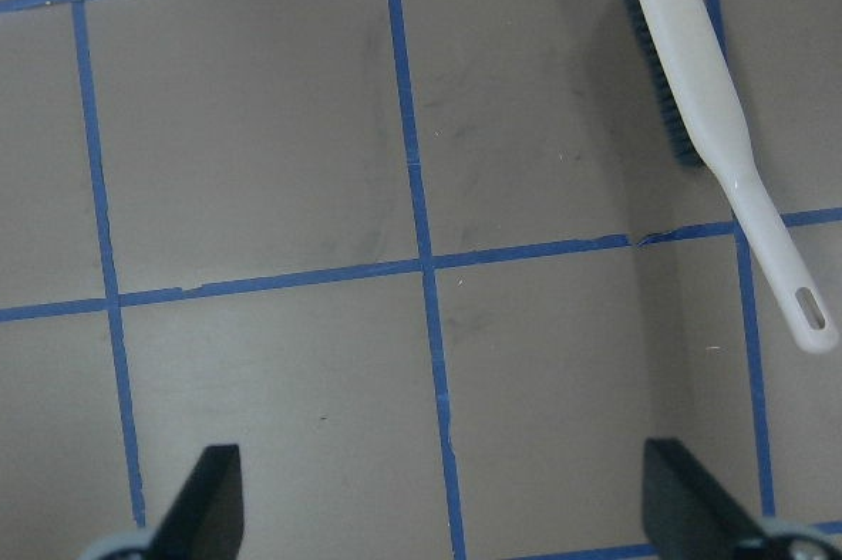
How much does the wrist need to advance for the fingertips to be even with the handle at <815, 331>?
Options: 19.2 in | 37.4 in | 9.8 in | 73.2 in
9.8 in
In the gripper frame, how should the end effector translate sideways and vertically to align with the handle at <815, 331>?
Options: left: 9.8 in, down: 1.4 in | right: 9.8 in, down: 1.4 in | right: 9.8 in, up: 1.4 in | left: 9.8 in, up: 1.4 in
right: 9.8 in, down: 1.4 in
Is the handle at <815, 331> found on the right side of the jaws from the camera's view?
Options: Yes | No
Yes
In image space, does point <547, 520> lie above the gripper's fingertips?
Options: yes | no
no
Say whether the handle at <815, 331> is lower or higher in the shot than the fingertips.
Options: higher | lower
higher
